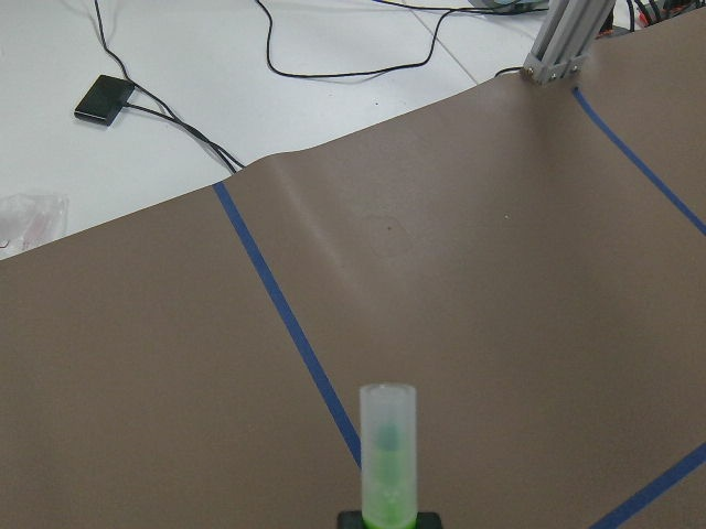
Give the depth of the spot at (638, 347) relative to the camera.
43.3 cm

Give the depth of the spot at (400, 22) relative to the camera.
77.8 cm

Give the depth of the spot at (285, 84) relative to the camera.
69.8 cm

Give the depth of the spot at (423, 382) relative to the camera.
40.5 cm

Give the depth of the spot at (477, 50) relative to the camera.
75.8 cm

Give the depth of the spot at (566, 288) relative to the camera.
45.6 cm

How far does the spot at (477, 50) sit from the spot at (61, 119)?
57.7 cm

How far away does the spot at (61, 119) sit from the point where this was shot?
63.6 cm

